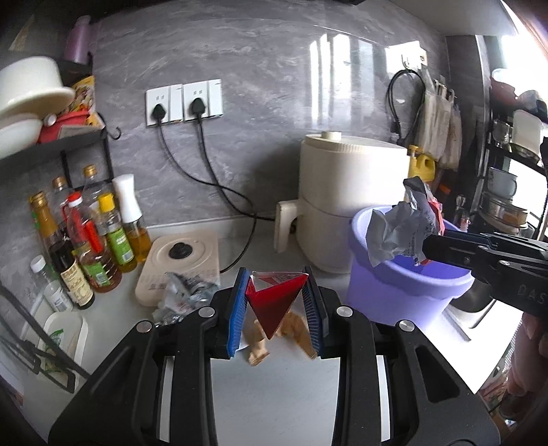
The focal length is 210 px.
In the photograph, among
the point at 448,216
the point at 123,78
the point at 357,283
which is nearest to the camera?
the point at 357,283

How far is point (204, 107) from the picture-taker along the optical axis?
1.284 ft

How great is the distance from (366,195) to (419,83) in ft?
1.812

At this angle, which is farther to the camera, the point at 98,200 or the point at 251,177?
the point at 251,177

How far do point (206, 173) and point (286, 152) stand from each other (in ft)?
0.655

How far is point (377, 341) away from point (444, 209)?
80.7 cm

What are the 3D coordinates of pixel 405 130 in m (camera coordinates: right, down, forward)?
(0.422, -0.285, 0.533)

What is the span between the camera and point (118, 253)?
37.1 cm

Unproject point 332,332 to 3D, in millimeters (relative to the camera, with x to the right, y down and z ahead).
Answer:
(23, 43, 71)

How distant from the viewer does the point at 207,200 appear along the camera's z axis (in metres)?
0.502

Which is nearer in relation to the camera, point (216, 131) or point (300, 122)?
point (216, 131)

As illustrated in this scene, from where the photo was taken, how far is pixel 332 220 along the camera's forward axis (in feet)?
1.158

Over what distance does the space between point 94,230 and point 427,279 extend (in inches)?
20.24

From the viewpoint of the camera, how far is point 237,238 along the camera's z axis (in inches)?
21.08

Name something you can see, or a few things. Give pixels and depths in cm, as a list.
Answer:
- cream lidded box (182, 264): 39.8 cm
- bucket (394, 295): 18.7 cm
- folded red wrapper (274, 302): 10.3 cm

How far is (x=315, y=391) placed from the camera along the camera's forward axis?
0.202m

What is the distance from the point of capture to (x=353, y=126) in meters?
0.502

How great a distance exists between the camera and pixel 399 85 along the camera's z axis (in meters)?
0.465
